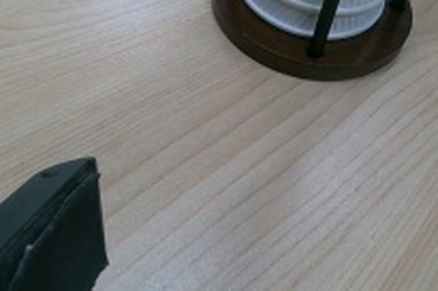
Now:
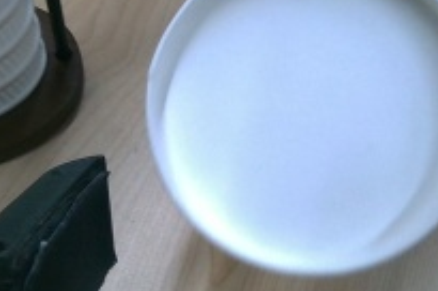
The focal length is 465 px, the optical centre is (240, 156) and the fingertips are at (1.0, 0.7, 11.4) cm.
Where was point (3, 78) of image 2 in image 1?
[364, 4]
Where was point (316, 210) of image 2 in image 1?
out of view
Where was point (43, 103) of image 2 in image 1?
[375, 41]
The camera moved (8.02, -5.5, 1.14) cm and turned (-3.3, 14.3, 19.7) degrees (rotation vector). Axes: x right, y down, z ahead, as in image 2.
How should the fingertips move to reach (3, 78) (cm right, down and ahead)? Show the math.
In image 1: (364, 4)
Lens distortion: small
With the camera's turn undone = (364, 4) rotated by (3.3, -14.3, -19.7) degrees = (186, -36)
Disparity in x = 186 − 3 = 183 px
Pixels from centre = 186 − 240 = -54 px
Depth = (focal length × move right − pixels from centre × move ahead) ÷ disparity = (465 × 8.02 − (-54) × 1.14) ÷ 183 = (3729.3 − (-61.56)) ÷ 183 = 3790.86 ÷ 183 = 20.7 cm
Right of the camera = (x − centre x) × depth ÷ focal length = (3 − 240) × 20.7 ÷ 465 = -10.6 cm
Down from the camera = (y − centre y) × depth ÷ focal length = (78 − 156) × 20.7 ÷ 465 = -3.5 cm
From the fingertips = (right, down, depth) − fingertips = (-10.6, -3.5, 20.7) − (1.0, 0.7, 11.4) = (-11.6, -4.2, 9.3) cm
Would the fingertips close on that exact spot? no
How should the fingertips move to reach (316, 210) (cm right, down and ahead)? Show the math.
In image 1: out of view, so can't triangulate
Depth ≈ 11.1 cm
Right of the camera = (x − centre x) × depth ÷ focal length = (316 − 240) × 11.1 ÷ 465 = 1.8 cm
Down from the camera = (y − centre y) × depth ÷ focal length = (210 − 156) × 11.1 ÷ 465 = 1.3 cm
From the fingertips = (right, down, depth) − fingertips = (1.8, 1.3, 11.1) − (1.0, 0.7, 11.4) = (0.8, 0.6, -0.3) cm
Would the fingertips close on that exact spot? yes
